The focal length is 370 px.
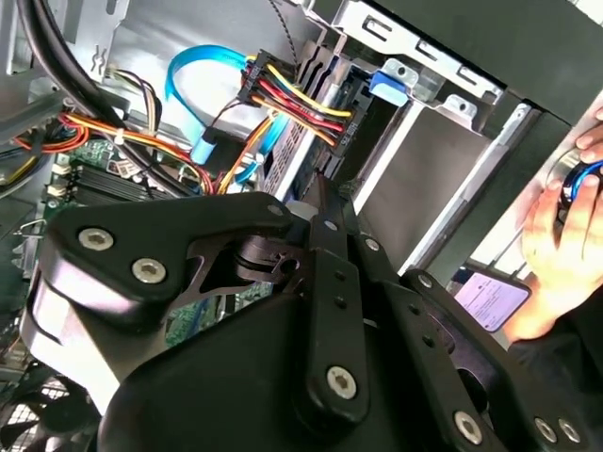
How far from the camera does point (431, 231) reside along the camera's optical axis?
0.644 feet

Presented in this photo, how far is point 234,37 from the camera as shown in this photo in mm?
287

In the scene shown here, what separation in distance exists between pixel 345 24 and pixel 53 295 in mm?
131

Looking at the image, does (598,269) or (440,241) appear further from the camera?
(598,269)

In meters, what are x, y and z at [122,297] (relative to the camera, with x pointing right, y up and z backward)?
(-0.031, -0.013, -0.065)

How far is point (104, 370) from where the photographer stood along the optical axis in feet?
0.21

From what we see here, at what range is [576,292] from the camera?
0.41 meters

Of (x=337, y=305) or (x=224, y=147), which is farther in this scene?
(x=224, y=147)

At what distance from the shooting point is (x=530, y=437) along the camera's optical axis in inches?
2.96

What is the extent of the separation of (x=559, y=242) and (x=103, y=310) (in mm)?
440

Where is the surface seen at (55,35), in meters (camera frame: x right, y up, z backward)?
(-0.112, 0.086, -0.168)

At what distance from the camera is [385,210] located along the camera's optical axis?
292mm

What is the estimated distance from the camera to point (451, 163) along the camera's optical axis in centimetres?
22.8

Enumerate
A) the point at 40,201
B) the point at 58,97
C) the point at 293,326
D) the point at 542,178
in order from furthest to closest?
1. the point at 542,178
2. the point at 40,201
3. the point at 58,97
4. the point at 293,326

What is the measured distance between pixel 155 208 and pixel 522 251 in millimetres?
453

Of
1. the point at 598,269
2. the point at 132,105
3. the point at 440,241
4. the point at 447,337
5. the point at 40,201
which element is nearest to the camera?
the point at 447,337

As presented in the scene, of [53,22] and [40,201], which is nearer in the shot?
[53,22]

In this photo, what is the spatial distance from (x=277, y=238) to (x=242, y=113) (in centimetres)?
23.3

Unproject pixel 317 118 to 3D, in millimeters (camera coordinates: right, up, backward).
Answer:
(8, 48, -169)

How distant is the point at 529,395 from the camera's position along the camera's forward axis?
86mm

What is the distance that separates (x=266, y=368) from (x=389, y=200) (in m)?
0.24

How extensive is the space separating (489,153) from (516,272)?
340 millimetres

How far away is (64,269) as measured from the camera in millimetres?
65
